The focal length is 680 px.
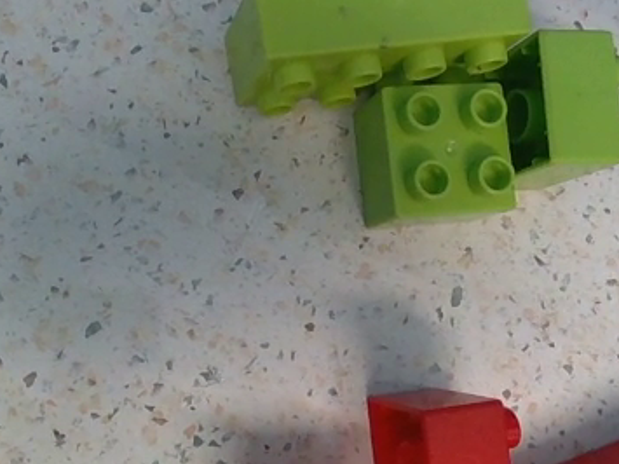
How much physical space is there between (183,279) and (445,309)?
0.229ft

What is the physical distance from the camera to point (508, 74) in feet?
0.595

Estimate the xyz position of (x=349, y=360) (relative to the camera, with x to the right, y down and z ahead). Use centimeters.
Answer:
(1.0, 3.3, 17.5)

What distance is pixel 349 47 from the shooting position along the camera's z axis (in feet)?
0.498

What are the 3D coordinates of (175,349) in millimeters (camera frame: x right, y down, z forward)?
(-33, 29, 162)

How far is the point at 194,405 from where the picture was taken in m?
0.162

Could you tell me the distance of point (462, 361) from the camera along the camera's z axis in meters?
0.184

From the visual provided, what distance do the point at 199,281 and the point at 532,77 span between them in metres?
0.093

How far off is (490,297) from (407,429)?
5.1 cm

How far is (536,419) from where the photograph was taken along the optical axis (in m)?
0.188

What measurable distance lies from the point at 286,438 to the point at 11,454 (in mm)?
67

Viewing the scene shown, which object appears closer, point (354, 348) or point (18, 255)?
point (18, 255)

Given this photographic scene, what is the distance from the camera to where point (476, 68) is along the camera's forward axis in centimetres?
17.3

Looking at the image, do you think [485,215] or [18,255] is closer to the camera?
[18,255]

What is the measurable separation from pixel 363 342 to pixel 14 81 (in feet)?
0.357

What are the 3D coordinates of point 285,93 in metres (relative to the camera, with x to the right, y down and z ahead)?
(-0.006, -0.031, 0.155)

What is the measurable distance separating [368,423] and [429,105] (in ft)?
0.261

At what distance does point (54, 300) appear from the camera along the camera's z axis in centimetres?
15.5

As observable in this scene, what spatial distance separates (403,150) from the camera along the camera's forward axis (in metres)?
0.166

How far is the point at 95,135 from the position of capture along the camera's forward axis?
164 mm

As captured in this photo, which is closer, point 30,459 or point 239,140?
point 30,459
